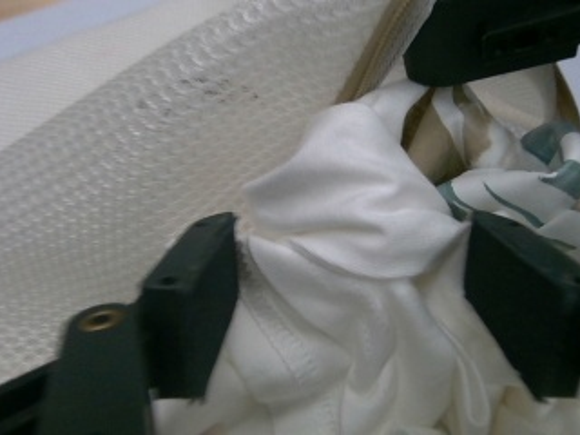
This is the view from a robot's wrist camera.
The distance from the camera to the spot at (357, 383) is 8.9 cm.
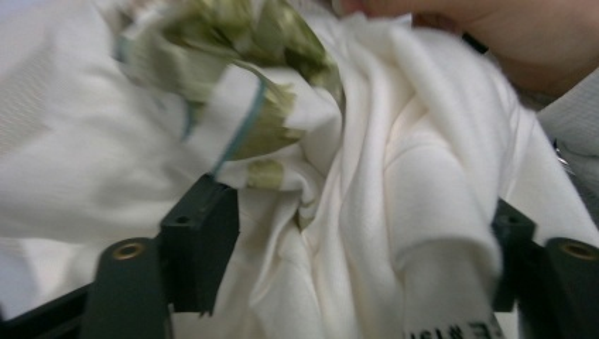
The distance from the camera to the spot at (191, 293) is 7.0 cm.
